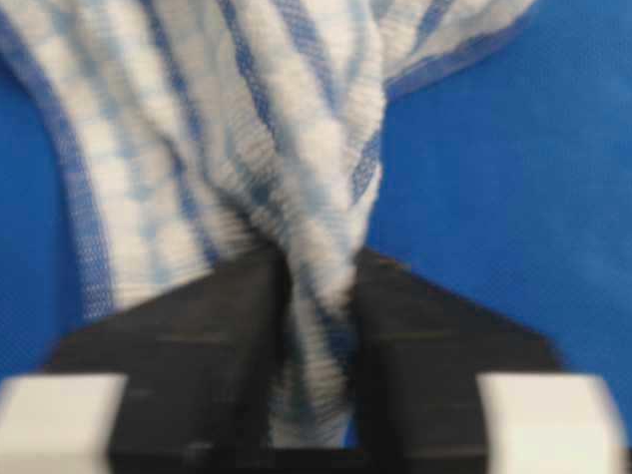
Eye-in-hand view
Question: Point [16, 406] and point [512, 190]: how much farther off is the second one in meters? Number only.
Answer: 0.096

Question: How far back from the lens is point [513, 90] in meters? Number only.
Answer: 0.184

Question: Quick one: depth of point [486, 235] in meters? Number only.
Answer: 0.183

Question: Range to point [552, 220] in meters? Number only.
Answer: 0.181

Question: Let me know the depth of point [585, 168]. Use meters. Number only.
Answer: 0.181

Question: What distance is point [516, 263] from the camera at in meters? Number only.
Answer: 0.181

